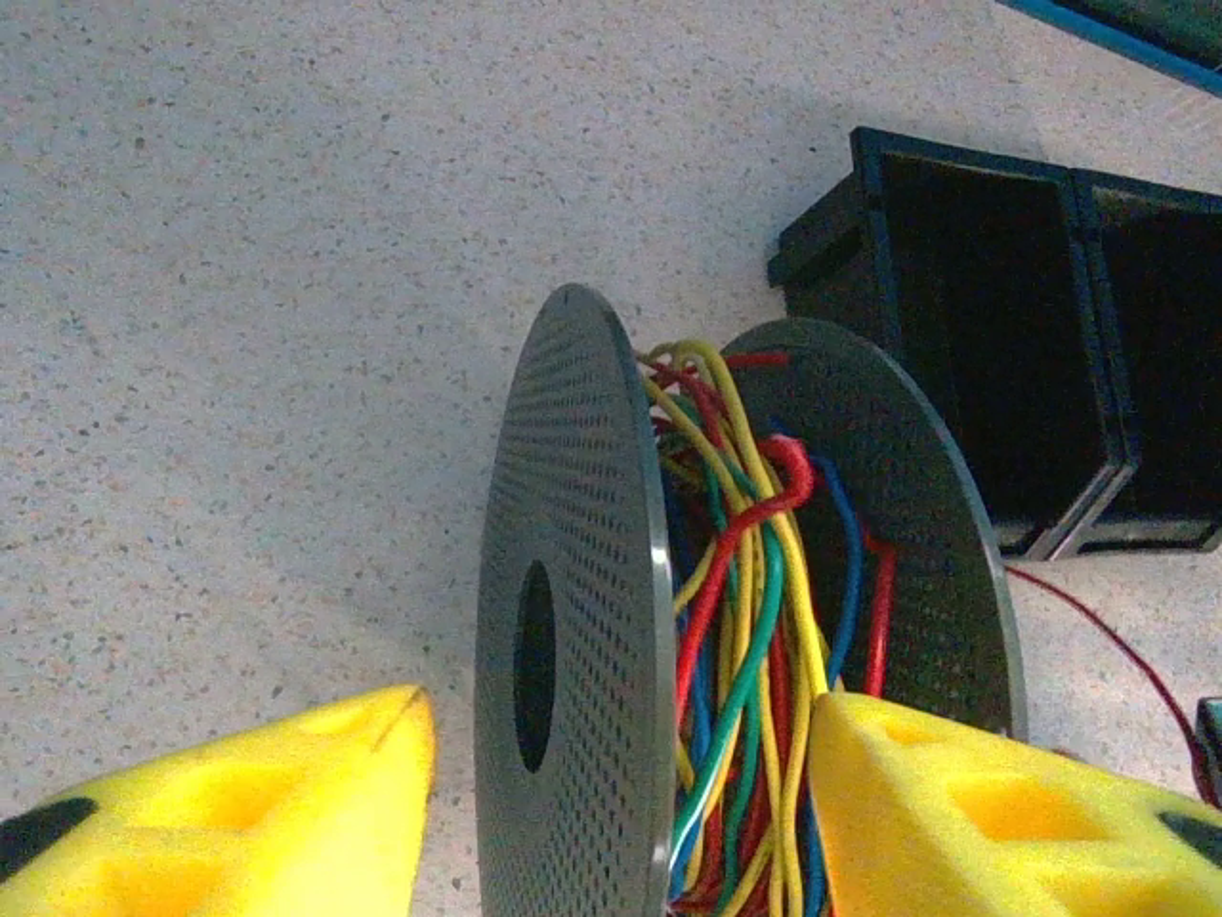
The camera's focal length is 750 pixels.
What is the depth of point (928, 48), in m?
0.443
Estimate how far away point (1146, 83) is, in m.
0.507
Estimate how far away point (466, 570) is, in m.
0.296
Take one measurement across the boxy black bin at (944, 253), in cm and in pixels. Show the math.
Physical size ≈ 18.1 cm
Edge pixels: (854, 158), (1133, 470)
Apparent size = √((1133 − 854)² + (470 − 158)²) = 419 px
